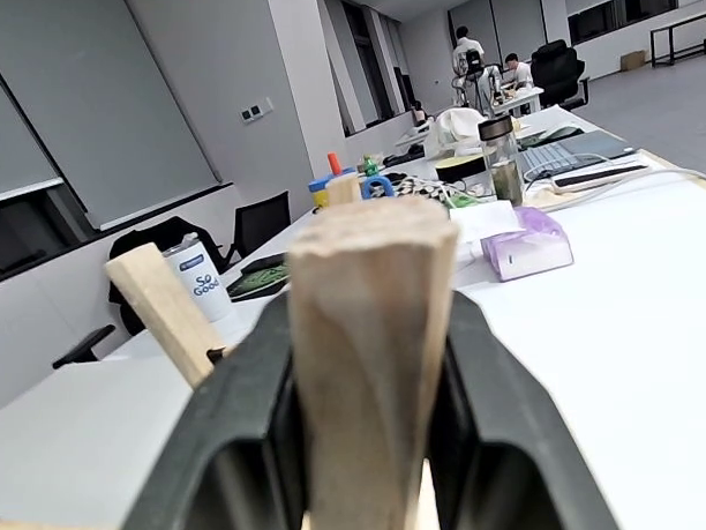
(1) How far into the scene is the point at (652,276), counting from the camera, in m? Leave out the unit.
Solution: 0.379
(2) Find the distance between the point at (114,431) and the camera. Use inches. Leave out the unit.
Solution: 19.1
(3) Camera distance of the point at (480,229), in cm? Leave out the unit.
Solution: 50.2
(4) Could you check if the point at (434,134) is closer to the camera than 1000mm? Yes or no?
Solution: no
